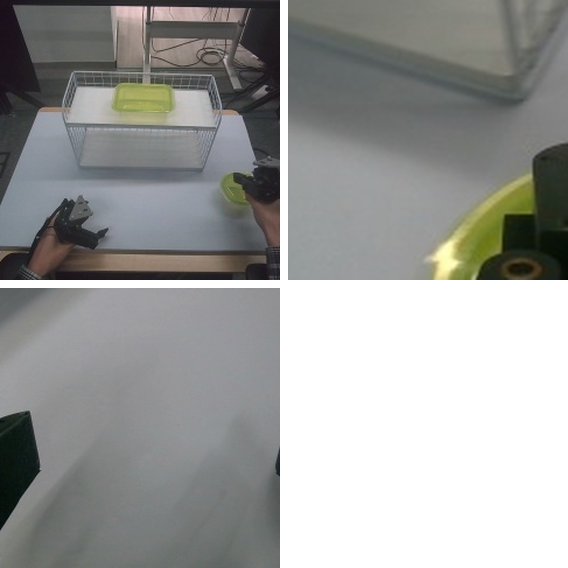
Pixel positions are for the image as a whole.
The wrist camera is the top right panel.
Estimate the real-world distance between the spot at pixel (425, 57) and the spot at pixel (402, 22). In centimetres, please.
About 2.7 centimetres apart.
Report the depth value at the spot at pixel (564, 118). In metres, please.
0.219 metres, roughly.
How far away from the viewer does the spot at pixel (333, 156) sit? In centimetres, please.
The camera is 23.9 centimetres from the spot at pixel (333, 156).
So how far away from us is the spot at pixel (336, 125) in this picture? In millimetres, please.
249 millimetres.
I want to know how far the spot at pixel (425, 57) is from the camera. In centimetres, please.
Close to 24.0 centimetres.
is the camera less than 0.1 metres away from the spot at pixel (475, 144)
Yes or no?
no
